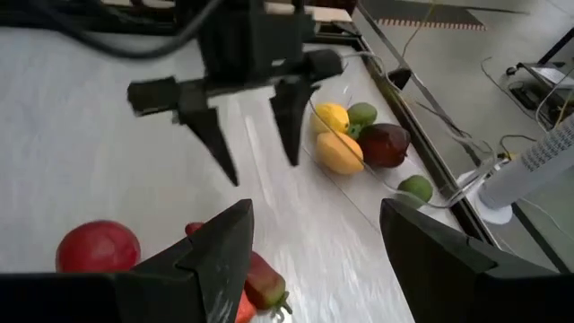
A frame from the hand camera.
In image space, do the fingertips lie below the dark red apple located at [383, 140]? Yes.
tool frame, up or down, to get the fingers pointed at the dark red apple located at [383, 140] Move down.
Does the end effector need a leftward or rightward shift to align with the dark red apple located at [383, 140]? The answer is right.
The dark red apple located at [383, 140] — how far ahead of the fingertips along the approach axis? Around 321 millimeters forward.
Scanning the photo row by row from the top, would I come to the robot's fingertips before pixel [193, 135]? No.
